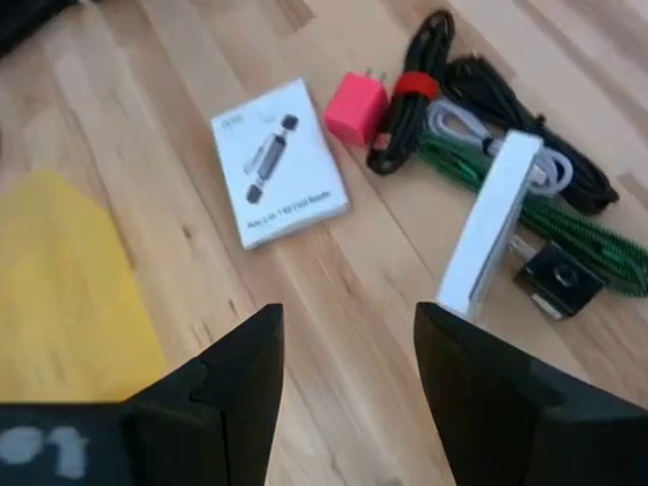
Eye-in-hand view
Project the centers of the white square packet at <281, 161> and the tiny black block at <560, 276> onto the image's horizontal axis. Which end of the resulting interval, right or left, comes from the white square packet at <281, 161>?
Left
If you numbered the tiny black block at <560, 276> and the white square packet at <281, 161> from right to left, which would get number 1: the tiny black block at <560, 276> or the white square packet at <281, 161>?
The tiny black block
Moving sideways at a steady speed, the white box at <488, 222> would exit the picture slowest by heading which way, right or left?
Left
If a horizontal line sweeps up the photo from its bottom edge, which would it touch first, the tiny black block at <560, 276> or the white square packet at <281, 161>?
The tiny black block
